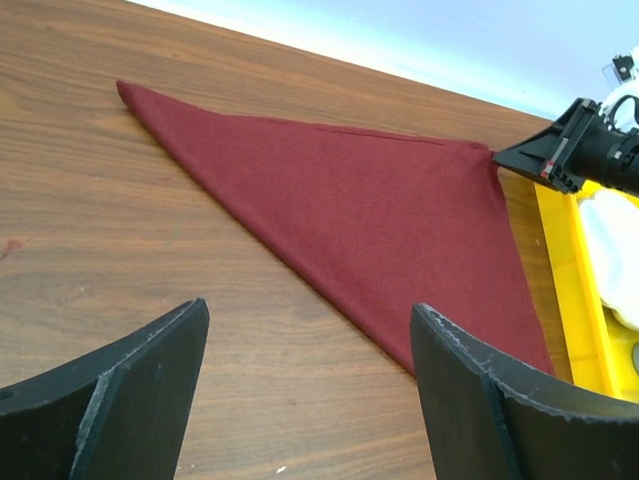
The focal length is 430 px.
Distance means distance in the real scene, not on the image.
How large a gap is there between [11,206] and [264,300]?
0.224 metres

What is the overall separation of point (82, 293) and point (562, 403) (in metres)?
0.368

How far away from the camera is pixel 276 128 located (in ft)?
1.594

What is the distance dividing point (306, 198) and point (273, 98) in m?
0.129

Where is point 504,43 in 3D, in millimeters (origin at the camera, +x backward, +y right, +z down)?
(-604, 264, -280)

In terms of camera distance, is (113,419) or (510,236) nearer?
(113,419)

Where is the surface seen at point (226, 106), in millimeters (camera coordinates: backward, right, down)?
(-471, -101, -145)

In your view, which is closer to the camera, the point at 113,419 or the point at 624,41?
the point at 113,419

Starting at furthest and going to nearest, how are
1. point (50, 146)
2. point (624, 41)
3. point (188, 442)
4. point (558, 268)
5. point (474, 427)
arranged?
point (624, 41), point (558, 268), point (50, 146), point (188, 442), point (474, 427)

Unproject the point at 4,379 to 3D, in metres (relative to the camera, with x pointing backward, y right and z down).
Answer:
(-0.313, -0.227, 0.101)

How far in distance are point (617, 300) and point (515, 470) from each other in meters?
0.613

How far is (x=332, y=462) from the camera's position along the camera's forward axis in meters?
0.379

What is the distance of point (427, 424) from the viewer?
123 millimetres

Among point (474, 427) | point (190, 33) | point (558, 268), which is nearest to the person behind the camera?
point (474, 427)

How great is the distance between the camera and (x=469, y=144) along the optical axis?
1.972ft

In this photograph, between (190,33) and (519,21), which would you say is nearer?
(190,33)

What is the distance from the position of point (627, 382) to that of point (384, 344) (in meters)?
0.371

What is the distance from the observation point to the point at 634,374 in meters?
0.564

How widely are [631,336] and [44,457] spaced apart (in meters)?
0.718

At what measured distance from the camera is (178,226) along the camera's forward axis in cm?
40.3

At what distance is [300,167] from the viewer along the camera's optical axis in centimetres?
47.9

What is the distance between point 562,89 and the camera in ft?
2.298

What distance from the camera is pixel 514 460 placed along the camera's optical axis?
6.8cm
